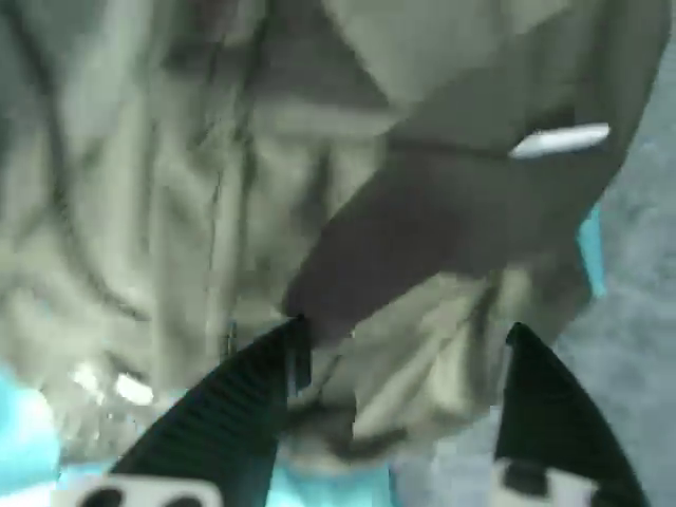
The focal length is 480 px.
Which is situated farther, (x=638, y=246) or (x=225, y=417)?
(x=638, y=246)

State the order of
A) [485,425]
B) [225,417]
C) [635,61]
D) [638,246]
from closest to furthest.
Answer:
[225,417] → [635,61] → [638,246] → [485,425]

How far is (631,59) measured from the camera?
11.8 centimetres

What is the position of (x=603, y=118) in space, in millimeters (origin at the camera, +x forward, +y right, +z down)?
(122, 68, -35)

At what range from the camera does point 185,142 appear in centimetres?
13.0

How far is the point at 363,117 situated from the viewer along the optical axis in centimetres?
12.6

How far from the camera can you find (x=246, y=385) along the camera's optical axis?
104 mm

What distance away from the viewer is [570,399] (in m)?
0.095

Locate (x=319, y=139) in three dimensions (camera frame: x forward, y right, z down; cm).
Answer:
(12.7, -0.4, -3.1)

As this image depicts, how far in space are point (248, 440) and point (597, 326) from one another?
114mm

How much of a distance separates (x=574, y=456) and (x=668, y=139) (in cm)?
9.6

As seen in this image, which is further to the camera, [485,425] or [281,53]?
[485,425]

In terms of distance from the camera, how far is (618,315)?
14.7 cm

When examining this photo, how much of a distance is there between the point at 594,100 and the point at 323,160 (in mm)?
70

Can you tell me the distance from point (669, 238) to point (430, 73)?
0.085 m

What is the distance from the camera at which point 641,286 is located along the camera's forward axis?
0.469 ft

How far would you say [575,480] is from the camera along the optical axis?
7.5 cm

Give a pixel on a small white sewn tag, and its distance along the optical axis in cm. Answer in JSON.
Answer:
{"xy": [560, 137], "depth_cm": 12.4}
